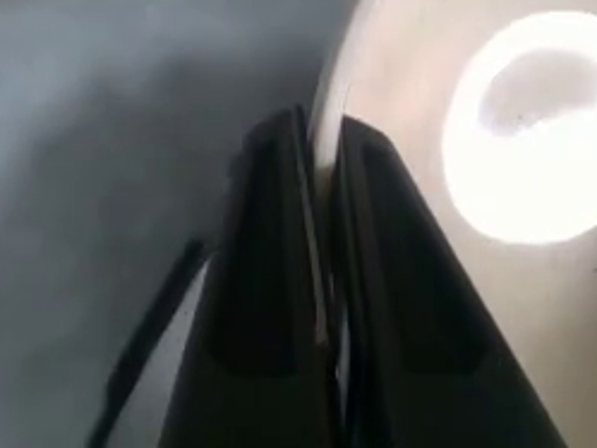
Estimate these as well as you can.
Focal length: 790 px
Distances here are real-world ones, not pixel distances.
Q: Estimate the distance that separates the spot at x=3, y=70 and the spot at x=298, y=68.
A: about 258 mm
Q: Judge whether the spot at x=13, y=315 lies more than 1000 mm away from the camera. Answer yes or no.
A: no
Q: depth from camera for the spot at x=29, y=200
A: about 660 mm
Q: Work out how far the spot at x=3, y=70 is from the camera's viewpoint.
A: about 643 mm
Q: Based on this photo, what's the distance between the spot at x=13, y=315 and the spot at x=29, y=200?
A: about 100 mm
